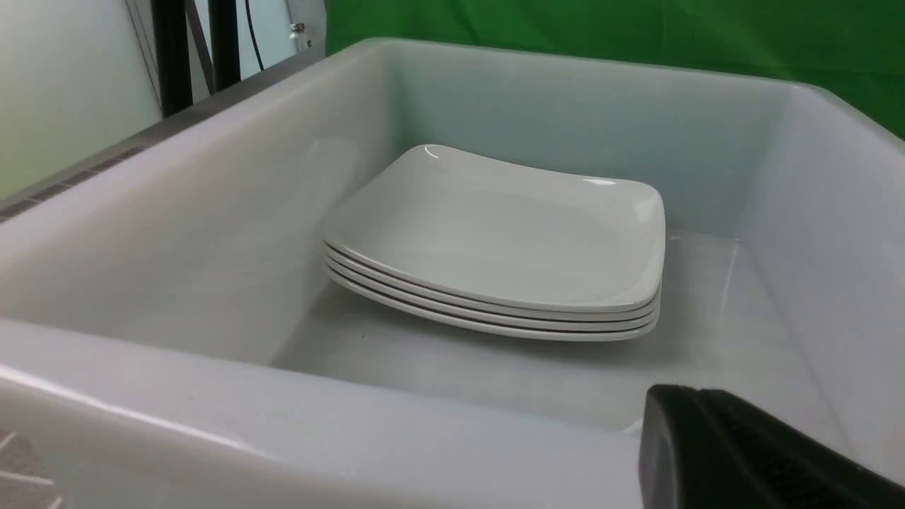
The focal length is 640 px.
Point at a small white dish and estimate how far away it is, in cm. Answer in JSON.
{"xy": [507, 234], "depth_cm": 50.9}
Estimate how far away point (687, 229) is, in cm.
60.9
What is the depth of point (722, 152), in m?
0.57
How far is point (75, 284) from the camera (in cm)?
24.4
